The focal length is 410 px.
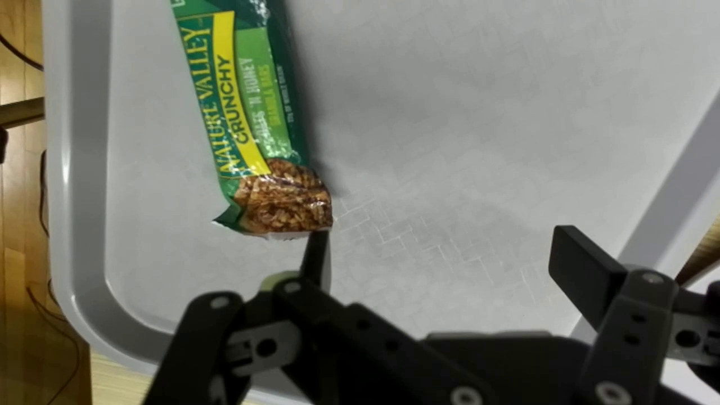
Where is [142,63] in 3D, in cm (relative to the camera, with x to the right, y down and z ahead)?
(-10.1, -6.5, 18.9)

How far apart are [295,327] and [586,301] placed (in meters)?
0.097

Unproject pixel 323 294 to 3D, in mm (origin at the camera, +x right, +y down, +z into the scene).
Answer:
(-11, 25, 113)

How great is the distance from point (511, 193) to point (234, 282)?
15.7 centimetres

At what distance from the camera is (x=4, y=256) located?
46.61 inches

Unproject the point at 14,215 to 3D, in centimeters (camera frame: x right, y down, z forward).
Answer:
(-94.4, 3.0, 112.3)

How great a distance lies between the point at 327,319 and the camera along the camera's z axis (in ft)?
0.312

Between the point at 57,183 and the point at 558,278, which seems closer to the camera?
the point at 558,278

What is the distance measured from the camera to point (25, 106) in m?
0.276

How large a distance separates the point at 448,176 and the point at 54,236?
0.203 meters

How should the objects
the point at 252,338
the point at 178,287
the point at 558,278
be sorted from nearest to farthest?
the point at 252,338, the point at 558,278, the point at 178,287

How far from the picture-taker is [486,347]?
9.5cm

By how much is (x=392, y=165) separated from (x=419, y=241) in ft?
0.145

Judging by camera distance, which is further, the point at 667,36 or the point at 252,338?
the point at 667,36

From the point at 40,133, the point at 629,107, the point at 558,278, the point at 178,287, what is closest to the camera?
the point at 558,278

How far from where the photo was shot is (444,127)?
0.193 meters

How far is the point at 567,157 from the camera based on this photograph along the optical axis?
195mm

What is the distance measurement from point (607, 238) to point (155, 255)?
9.50 inches

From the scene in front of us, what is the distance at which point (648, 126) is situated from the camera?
187 mm

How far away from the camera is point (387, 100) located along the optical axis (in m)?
0.189

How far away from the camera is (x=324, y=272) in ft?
0.446

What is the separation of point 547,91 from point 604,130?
34 mm

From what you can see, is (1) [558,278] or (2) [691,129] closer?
(1) [558,278]
